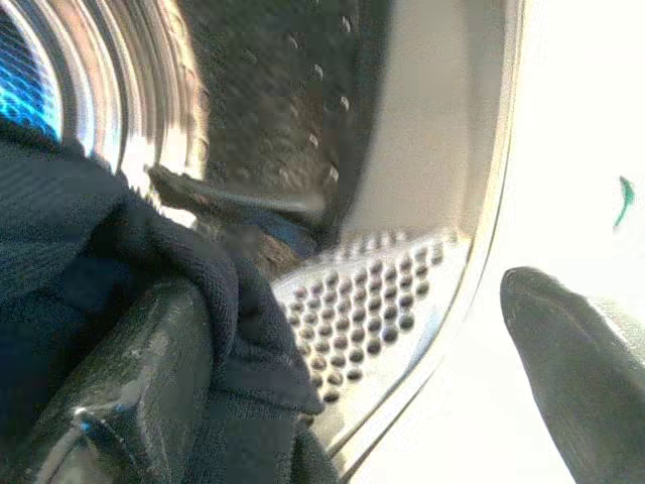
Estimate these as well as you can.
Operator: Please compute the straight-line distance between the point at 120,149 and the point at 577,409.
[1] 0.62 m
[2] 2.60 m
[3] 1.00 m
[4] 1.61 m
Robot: 1
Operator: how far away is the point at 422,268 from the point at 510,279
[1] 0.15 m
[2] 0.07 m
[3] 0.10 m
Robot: 2
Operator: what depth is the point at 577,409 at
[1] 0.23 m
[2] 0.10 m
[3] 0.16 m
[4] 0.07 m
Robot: 4
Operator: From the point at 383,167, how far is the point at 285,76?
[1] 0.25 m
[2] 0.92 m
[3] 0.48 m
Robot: 1
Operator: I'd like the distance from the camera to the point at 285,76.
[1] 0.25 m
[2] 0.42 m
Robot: 2
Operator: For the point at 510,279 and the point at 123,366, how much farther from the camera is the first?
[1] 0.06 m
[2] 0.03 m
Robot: 2
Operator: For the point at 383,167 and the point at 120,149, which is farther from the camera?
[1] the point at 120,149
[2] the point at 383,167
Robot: 1
